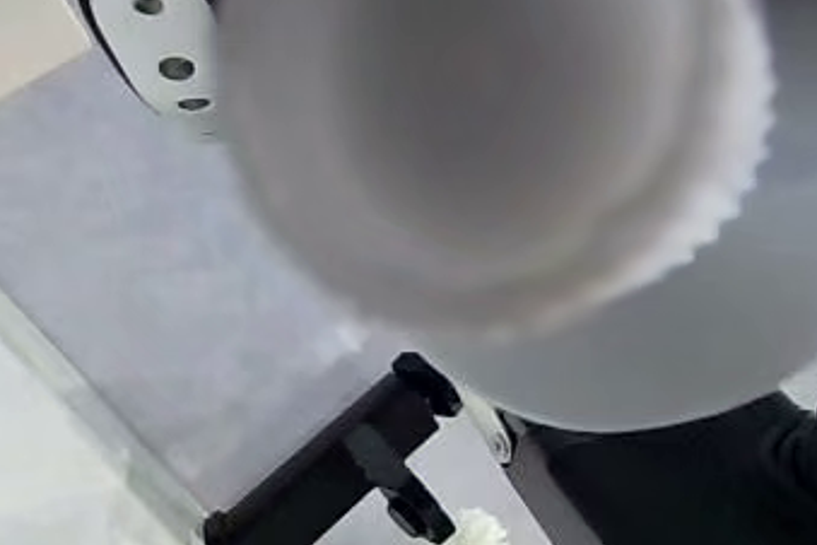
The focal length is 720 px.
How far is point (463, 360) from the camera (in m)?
0.07
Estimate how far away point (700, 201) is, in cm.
5.7
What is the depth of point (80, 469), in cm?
32.8
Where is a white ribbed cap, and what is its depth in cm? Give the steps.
Pixel: (495, 71)
Edges: (222, 84), (759, 7)
Apparent size = √((759 - 222)² + (84 - 7)²) = 542 px
Real size ≈ 4.5 cm
Distance from the camera = focal length × real size / apparent size = 720 × 4.5 / 542 = 6.0 cm
